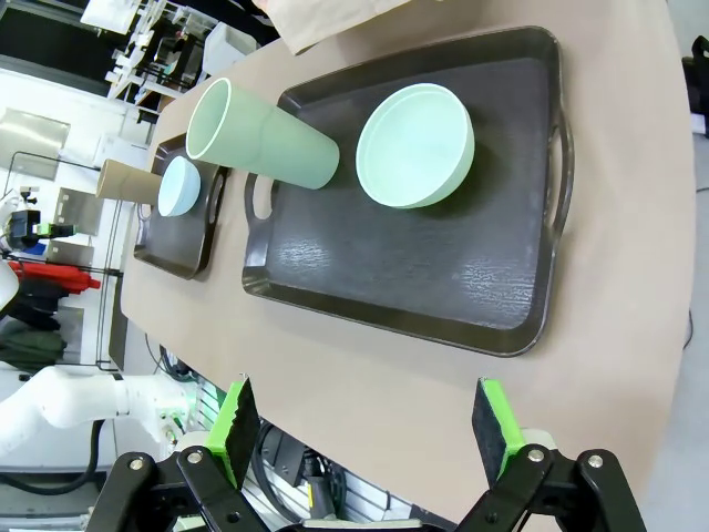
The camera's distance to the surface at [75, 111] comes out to 3.2 m.
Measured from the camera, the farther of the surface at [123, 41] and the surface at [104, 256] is the surface at [104, 256].
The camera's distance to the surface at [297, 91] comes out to 0.5 m.
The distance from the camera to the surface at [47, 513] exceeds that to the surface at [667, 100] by 2.9 m.
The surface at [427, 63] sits 0.4 m from the camera.
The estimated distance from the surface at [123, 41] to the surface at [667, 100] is 4.0 m.
